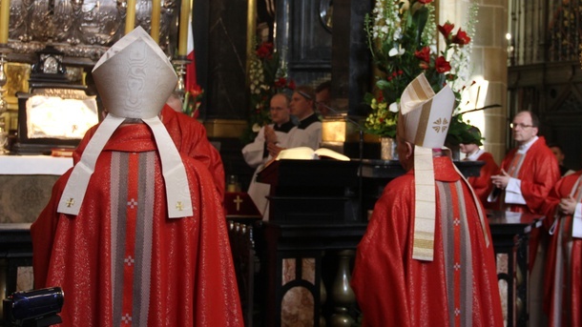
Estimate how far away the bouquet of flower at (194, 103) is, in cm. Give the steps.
Endpoints: (197, 85), (191, 117)
Actual size ~ 27.0 cm
Size in pixels = sqrt((197 - 191)**2 + (117 - 85)**2) = 33 px
Focal length ~ 1010 px
Distance from the camera = focal length * actual size / size in pixels = 1010 * 27.0 / 33 = 826.4 cm
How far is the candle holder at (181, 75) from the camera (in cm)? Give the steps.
Endpoints: (181, 55), (181, 100)
Actual size ~ 29.7 cm
Size in pixels = 100 - 55 = 45 px
Distance from the camera = focal length * actual size / size in pixels = 1010 * 29.7 / 45 = 666.6 cm
